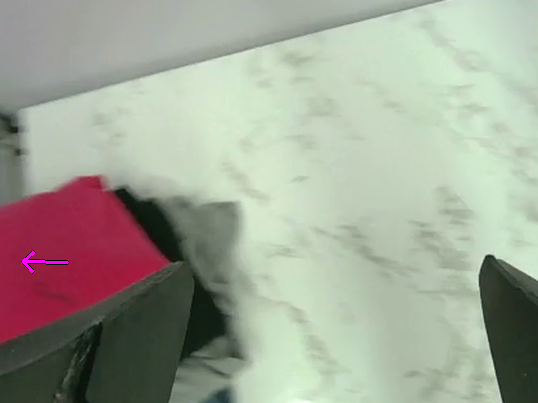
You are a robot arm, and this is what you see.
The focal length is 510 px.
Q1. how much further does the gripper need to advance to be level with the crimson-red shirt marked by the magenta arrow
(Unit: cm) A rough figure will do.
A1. 14 cm.

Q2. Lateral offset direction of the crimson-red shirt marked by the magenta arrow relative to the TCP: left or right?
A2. Left.

